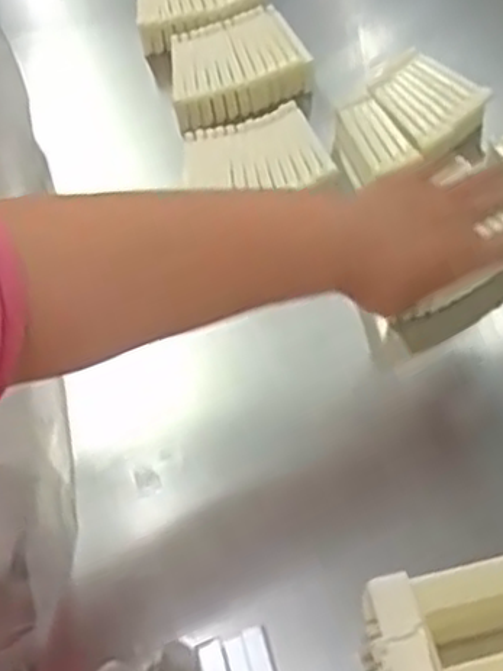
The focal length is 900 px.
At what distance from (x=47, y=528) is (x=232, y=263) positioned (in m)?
0.23

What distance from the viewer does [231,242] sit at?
1.310ft

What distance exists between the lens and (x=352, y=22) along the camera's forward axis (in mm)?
2713

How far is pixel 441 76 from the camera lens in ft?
2.23

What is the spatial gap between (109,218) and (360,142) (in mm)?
348

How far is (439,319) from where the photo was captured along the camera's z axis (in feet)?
2.02

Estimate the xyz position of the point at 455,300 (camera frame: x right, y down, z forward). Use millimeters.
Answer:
(139, -24, 609)

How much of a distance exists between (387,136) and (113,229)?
1.160 ft

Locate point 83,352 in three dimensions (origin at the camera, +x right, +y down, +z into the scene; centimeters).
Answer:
(-7.1, 0.7, 38.5)

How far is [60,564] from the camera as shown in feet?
1.76

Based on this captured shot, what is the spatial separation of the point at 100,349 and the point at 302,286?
3.81 inches

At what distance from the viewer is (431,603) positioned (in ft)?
1.44

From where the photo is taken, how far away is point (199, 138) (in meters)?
0.65

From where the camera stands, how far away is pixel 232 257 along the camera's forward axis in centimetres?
40.0

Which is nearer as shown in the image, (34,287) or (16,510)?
(34,287)

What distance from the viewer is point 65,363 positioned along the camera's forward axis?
383 mm

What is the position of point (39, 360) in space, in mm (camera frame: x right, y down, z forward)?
(-87, 9, 375)

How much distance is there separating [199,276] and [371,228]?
0.09 metres

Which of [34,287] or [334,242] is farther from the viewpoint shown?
[334,242]

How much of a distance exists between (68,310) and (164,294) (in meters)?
0.04

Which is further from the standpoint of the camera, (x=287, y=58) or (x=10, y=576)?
(x=287, y=58)

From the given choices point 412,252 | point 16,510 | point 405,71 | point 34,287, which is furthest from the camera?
point 405,71

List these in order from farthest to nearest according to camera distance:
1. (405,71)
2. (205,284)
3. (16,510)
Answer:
(405,71), (16,510), (205,284)
